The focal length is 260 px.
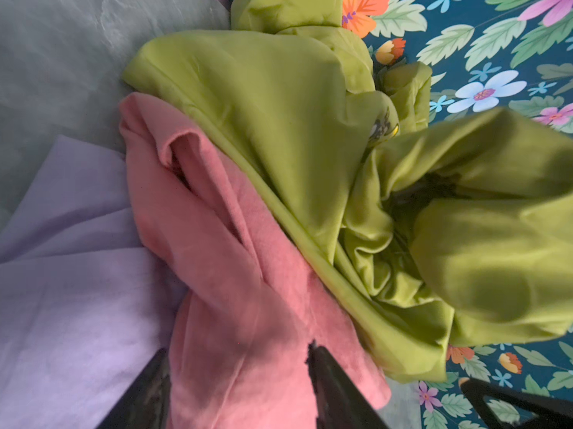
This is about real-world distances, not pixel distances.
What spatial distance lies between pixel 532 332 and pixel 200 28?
0.278 m

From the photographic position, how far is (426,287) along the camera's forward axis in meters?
0.151

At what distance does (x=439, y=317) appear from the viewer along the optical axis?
6.31 inches

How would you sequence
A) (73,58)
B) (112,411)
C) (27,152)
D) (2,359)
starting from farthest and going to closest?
(73,58) > (27,152) > (2,359) > (112,411)

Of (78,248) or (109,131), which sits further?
(109,131)

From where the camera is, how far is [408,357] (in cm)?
14.5

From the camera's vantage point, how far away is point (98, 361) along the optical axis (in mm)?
104

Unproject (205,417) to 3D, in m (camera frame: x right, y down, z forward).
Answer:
(-0.031, 0.073, 0.095)

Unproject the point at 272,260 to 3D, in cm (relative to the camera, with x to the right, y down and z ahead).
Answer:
(-0.7, 1.9, 11.6)

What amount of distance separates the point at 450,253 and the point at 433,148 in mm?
39

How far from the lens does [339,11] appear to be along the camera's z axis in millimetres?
273

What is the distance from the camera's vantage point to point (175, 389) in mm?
98

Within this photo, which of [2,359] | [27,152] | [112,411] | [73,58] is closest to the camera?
[112,411]

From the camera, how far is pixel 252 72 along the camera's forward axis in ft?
0.514

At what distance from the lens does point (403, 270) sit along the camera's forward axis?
0.150 meters

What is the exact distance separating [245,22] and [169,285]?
224 millimetres

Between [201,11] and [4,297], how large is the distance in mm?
244

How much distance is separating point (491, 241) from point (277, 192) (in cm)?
9.1

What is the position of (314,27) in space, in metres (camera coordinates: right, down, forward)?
(0.024, -0.165, 0.249)

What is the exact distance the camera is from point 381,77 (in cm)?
38.4

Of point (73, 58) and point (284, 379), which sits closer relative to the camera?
point (284, 379)

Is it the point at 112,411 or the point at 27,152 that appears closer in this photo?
the point at 112,411

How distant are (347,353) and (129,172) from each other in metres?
0.139
